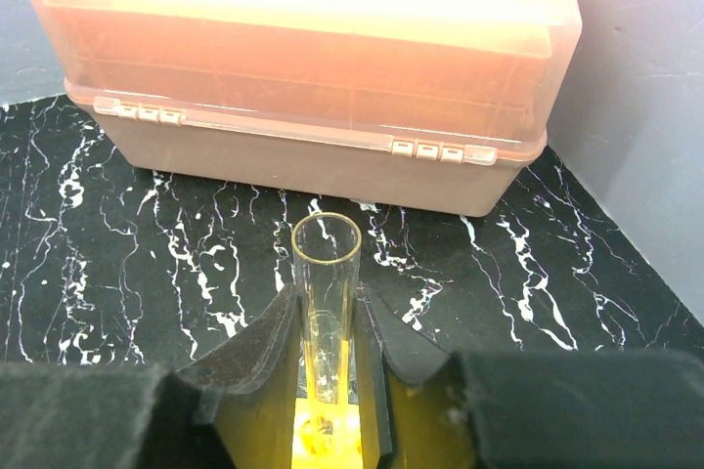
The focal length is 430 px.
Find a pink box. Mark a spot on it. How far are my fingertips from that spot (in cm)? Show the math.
Where the fingertips would meet: pixel (311, 289), depth ≈ 14.9 cm
Pink box: pixel (310, 147), depth ≈ 37.6 cm
Forward = object depth − fingertip depth = 37.6 − 14.9 = 22.7 cm
Right of the fingertips ≈ -1.3 cm
Down from the fingertips ≈ -9.9 cm
Distance = √(forward² + right² + down²) = √(22.7² + (-1.3)² + (-9.9)²) = 24.8 cm
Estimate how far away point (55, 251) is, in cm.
42.1
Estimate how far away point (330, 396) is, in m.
0.172
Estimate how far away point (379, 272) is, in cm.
40.7
